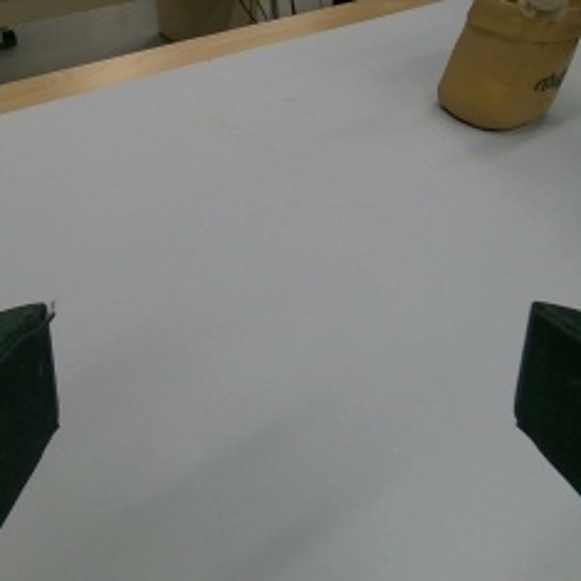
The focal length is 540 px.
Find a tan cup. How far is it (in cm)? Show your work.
Position in the image: (515, 45)
Opposite edges: (463, 34), (563, 75)
Size in the image = √((563 − 463)² + (75 − 34)²) = 108 px
Real size ≈ 7.1 cm
Depth = focal length × real size ÷ size in the image = 540 × 7.1 ÷ 108 = 35.5 cm
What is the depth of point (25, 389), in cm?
8.4
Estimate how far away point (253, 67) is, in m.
0.435
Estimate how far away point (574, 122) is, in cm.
38.1
